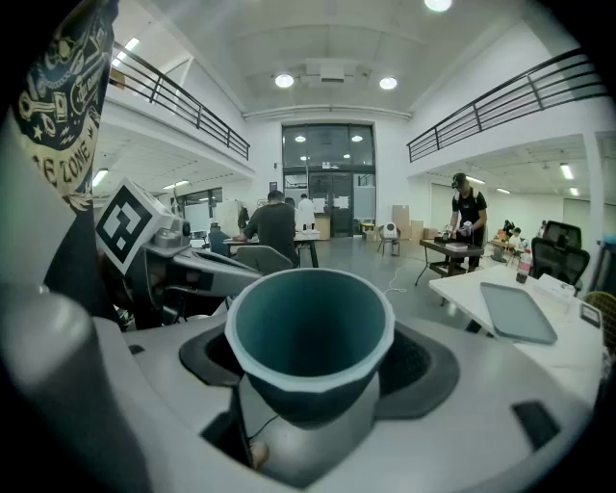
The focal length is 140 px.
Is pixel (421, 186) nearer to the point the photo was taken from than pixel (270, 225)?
Nope
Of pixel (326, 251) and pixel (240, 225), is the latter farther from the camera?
Yep
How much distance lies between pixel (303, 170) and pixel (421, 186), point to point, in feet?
15.1
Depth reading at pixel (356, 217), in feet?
17.8
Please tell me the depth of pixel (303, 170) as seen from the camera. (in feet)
16.5
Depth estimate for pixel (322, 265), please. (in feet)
9.2
